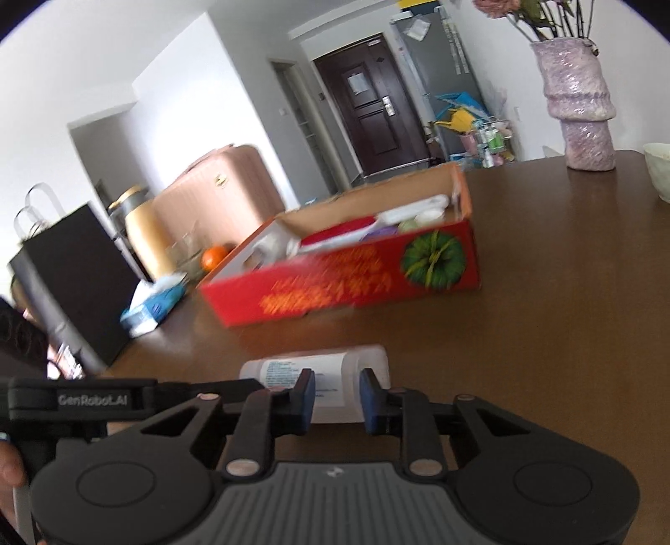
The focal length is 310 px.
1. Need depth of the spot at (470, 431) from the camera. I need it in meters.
I'd estimate 0.07 m.
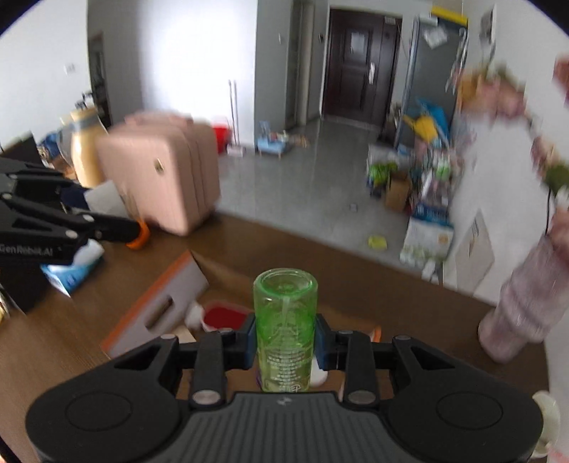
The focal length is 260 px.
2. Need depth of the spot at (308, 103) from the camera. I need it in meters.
I'd estimate 3.71 m.
